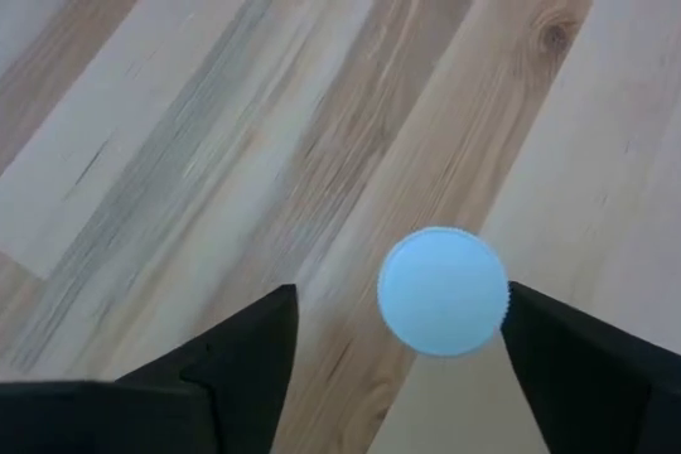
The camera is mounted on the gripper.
Vertical direction from the gripper axis to the green bottle in wrist view: Up.
the green bottle lateral offset from jaws: Right: 0.7 centimeters.
